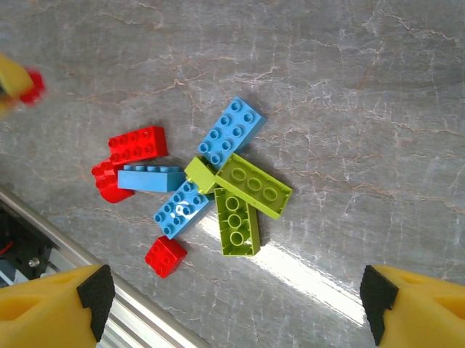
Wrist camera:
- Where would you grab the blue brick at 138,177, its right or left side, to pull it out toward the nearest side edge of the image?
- left
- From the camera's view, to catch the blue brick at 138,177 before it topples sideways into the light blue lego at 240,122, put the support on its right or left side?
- right
